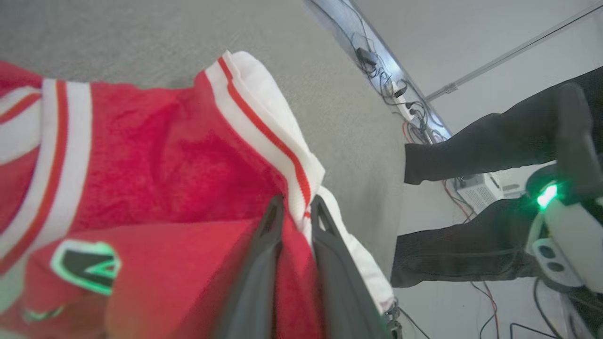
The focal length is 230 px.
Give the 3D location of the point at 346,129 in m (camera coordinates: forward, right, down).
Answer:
(0.269, 0.056, -0.039)

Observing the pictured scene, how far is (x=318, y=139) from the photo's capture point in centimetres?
23.0

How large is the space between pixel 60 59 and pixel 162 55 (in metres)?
0.06

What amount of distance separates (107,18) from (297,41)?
0.18 meters

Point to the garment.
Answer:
(165,155)

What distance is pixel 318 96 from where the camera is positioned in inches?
9.88

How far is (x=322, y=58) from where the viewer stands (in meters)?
0.29

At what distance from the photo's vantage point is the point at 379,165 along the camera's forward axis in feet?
0.99

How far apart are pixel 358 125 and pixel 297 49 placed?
11.7 centimetres

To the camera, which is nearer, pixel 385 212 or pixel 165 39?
pixel 165 39

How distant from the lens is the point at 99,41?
134 mm

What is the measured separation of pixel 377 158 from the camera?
300 millimetres

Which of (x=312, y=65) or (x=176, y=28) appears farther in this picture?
(x=312, y=65)

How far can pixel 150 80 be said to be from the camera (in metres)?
0.14

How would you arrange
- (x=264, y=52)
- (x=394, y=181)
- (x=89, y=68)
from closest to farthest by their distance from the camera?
1. (x=89, y=68)
2. (x=264, y=52)
3. (x=394, y=181)

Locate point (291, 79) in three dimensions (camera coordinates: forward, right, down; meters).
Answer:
(0.235, -0.007, -0.086)

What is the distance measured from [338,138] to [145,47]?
0.611 feet

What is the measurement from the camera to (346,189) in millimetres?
240
